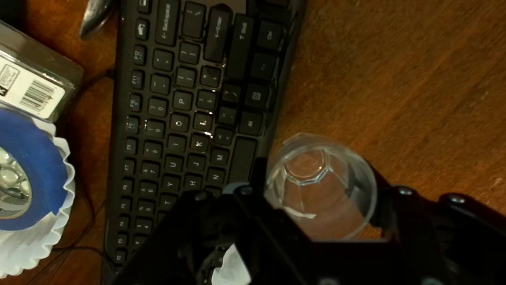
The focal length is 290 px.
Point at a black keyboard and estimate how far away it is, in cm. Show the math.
Location: (206, 50)
Endpoints: (112, 128), (273, 139)
Span in pixels = sqrt((273 - 112)^2 + (139 - 128)^2) = 161 px
Real span: about 13.5 cm
Distance from the camera = focal length * real span / span in pixels = 290 * 13.5 / 161 = 24.3 cm
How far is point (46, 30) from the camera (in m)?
0.237
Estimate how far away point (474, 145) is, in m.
0.266
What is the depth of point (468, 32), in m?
0.232
